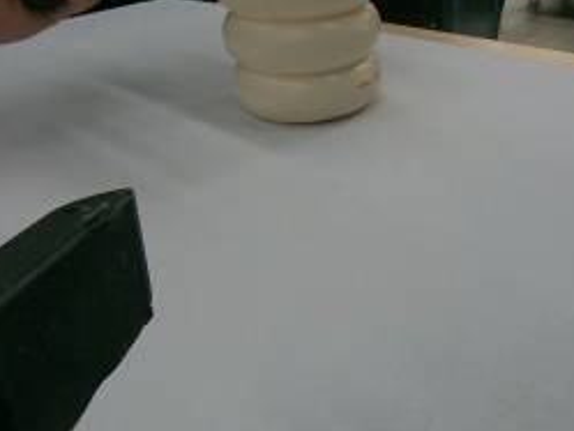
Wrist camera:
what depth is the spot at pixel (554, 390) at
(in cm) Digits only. 14.6
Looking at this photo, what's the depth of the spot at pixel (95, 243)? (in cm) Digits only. 8.1
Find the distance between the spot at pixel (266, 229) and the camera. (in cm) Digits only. 23.9
